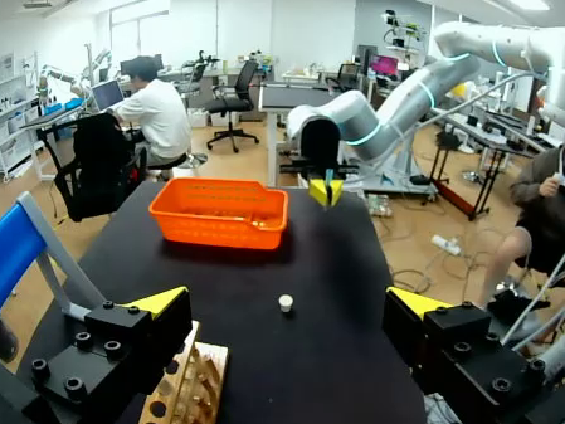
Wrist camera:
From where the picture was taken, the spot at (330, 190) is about 0.379 metres away.
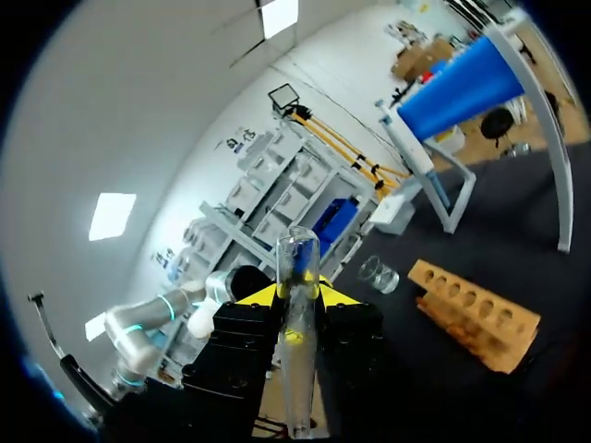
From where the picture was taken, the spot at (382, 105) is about 0.260 metres away.
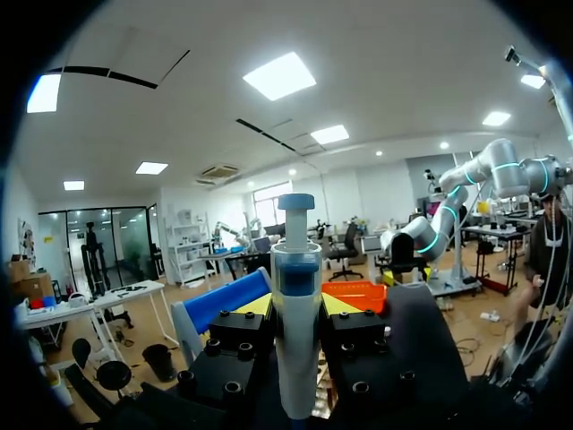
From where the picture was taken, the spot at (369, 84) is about 1.728 metres away.
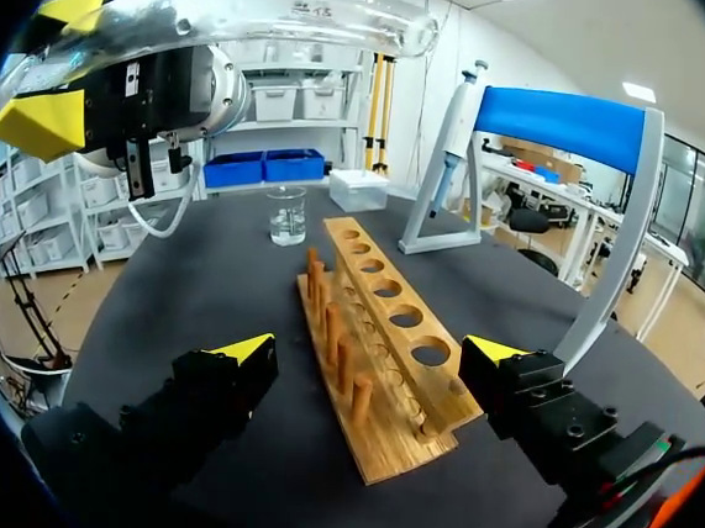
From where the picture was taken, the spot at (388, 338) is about 0.141 metres away.
